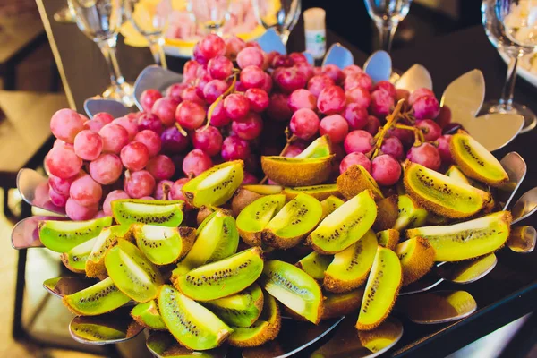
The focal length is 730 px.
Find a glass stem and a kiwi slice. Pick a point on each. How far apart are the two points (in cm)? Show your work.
Glass stem: pixel (509, 85), depth ≈ 67.5 cm
Kiwi slice: pixel (466, 237), depth ≈ 45.7 cm
Gap in the image plane ≈ 15.8 cm
Depth gap = 67.5 − 45.7 = 21.8 cm
Straight-line distance = √(gap in the image plane² + depth gap²) = √(15.8² + 21.8²) = 26.9 cm
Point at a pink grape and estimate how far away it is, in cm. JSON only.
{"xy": [63, 162], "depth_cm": 51.5}
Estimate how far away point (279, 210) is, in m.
0.47
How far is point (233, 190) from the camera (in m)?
0.49
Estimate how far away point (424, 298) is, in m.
0.45
